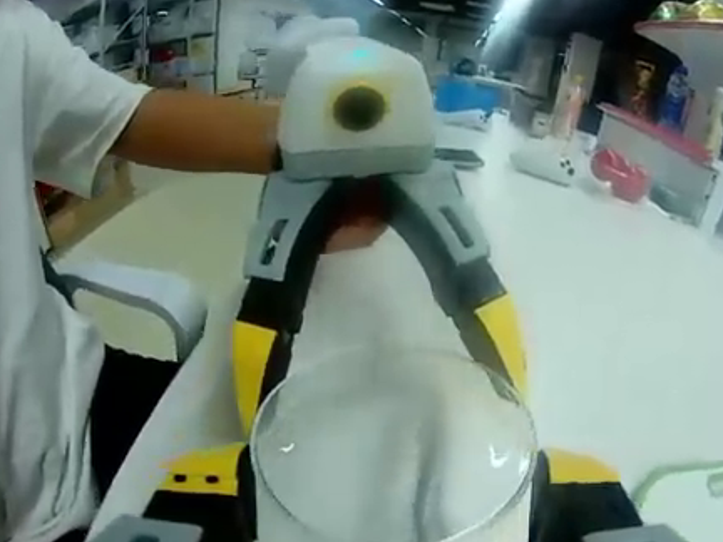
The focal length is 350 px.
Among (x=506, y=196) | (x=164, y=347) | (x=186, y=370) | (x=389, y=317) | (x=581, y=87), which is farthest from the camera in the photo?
(x=164, y=347)

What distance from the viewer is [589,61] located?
4.319 metres

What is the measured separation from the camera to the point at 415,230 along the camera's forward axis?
0.575 feet

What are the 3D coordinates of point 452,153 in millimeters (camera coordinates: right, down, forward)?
(148, -198, 549)

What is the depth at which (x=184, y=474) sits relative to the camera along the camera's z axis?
0.078 metres

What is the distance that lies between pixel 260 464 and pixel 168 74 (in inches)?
198.11

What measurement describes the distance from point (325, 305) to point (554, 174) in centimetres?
49.7

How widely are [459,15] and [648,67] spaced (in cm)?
568.1

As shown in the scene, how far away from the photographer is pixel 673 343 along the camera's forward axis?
8.83 inches

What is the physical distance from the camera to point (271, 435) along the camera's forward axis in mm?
121

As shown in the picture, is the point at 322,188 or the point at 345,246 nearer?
the point at 322,188

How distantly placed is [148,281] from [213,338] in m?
0.231

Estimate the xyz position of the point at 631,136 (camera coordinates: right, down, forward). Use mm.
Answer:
(797, -421, 773)

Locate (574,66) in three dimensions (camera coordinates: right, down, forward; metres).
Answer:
(3.566, -3.633, 4.518)

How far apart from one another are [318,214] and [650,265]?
1.370ft

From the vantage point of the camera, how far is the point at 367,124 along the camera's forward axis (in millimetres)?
143

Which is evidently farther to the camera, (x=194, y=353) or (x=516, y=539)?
(x=194, y=353)

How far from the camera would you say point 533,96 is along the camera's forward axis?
3.115 ft

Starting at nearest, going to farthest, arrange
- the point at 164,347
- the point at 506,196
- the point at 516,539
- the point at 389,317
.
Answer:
1. the point at 516,539
2. the point at 389,317
3. the point at 506,196
4. the point at 164,347

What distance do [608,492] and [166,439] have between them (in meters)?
0.199

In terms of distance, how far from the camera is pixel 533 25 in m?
4.463

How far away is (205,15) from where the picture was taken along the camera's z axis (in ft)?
10.714
